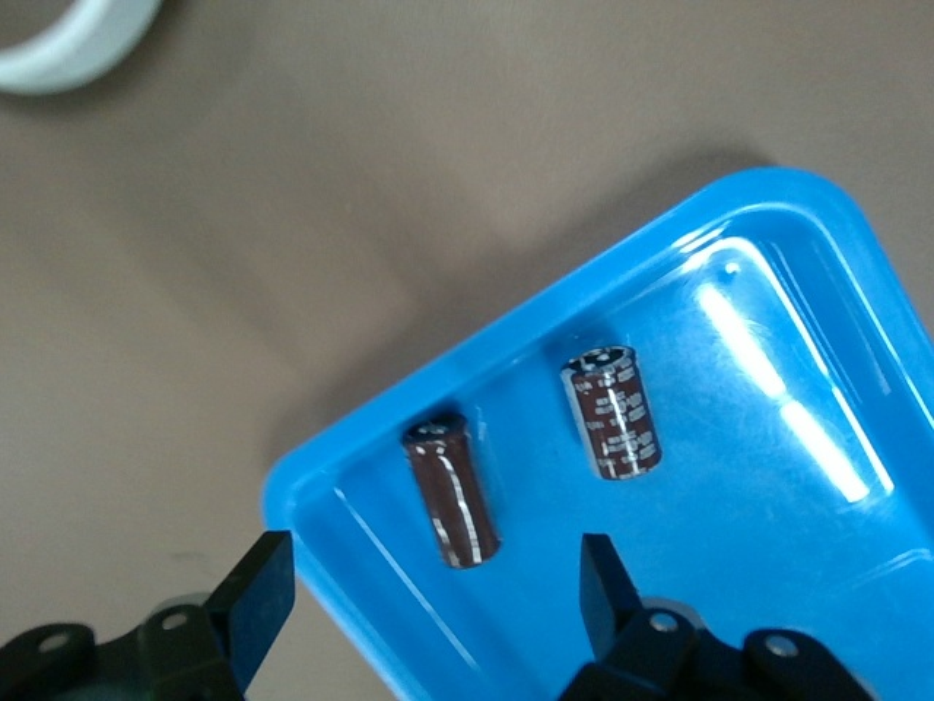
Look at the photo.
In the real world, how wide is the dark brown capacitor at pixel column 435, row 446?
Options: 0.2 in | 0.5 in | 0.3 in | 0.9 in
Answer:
0.9 in
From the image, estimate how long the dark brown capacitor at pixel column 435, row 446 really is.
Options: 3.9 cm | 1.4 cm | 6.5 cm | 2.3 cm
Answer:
6.5 cm
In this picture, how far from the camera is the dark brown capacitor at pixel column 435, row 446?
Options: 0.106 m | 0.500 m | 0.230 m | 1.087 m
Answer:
0.230 m
